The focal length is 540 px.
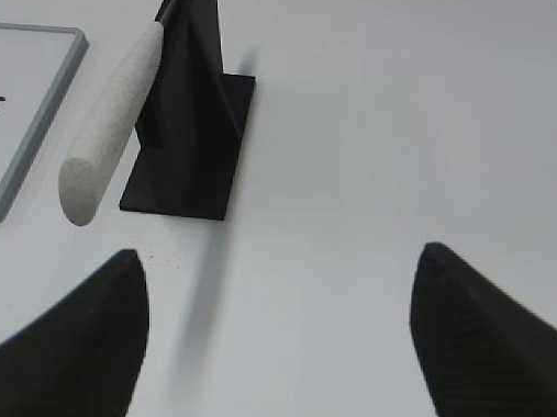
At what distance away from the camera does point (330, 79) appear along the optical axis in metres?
0.497

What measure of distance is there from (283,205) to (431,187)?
0.391 feet

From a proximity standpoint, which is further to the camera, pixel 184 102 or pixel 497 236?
pixel 497 236

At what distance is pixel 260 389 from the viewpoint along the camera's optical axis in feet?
1.105

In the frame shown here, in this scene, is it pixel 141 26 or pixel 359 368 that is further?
pixel 141 26

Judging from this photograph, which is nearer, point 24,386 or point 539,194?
point 24,386

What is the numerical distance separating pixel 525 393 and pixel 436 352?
0.119 ft

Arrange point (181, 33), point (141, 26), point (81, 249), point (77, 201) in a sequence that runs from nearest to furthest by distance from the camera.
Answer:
point (77, 201) < point (181, 33) < point (81, 249) < point (141, 26)

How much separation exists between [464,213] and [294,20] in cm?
27.0

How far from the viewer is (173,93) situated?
0.343 meters

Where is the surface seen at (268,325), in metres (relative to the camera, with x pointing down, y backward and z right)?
(0.077, -0.360, -0.006)

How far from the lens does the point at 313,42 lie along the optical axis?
20.77 inches

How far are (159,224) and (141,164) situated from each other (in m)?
0.058

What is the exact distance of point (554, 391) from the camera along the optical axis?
0.069 m

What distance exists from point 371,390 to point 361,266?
0.279 ft

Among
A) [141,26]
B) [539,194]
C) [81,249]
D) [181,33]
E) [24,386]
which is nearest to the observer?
[24,386]

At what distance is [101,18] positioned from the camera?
1.764 ft

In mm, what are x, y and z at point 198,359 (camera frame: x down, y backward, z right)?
(94, -346, -50)

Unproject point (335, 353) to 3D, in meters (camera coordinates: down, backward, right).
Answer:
(0.092, -0.350, 0.036)

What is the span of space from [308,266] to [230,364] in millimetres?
86

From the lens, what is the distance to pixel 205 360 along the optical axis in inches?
13.61

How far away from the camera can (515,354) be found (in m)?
0.078

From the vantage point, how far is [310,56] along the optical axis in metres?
0.515
